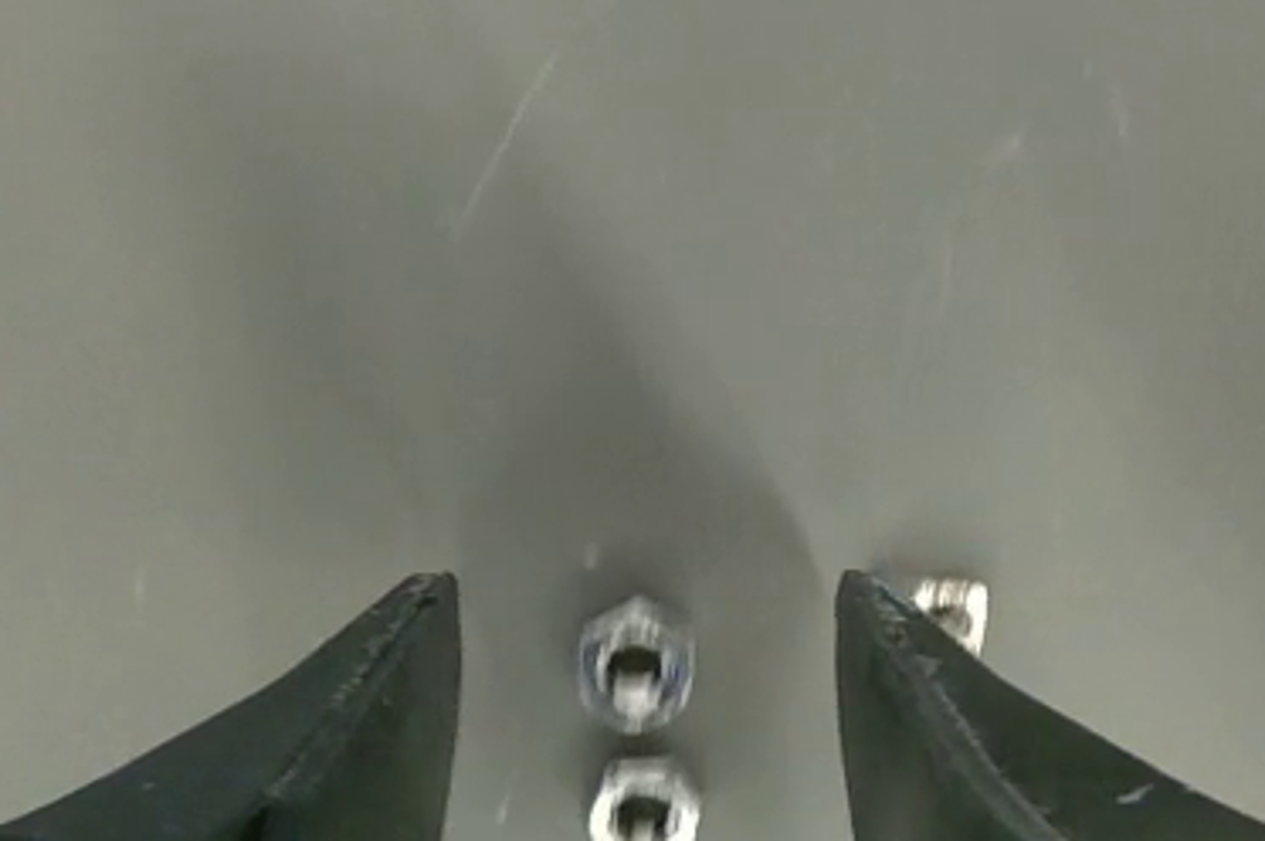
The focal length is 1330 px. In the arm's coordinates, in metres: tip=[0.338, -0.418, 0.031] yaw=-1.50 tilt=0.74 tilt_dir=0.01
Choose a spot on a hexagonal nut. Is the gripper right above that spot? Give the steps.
Hexagonal nut: pixel (635, 646)
Spot straight below the gripper: (639, 584)
Error right in the picture ≈ 0.000 m
Error up in the picture ≈ -0.007 m
Picture right, in the arm's axes = (cos(yaw), sin(yaw)) = (cos(-1.50), sin(-1.50)) = (0.071, -0.997)
Picture up, in the arm's axes = (-sin(yaw), cos(yaw)) = (0.997, 0.071)
Move = error right * picture right + error up * picture up = 0.000 * (0.071, -0.997) + (-0.007) * (0.997, 0.071) = (-0.007, 0.000) m
New position = tip + move = (0.338, -0.418) + (-0.007, 0.000) = (0.331, -0.418) m
Length of the move = sqrt((-0.007)^2 + 0.000^2) = 0.007 m
Lined up (within 0.02 m)? 0.007 < 0.02, so yes
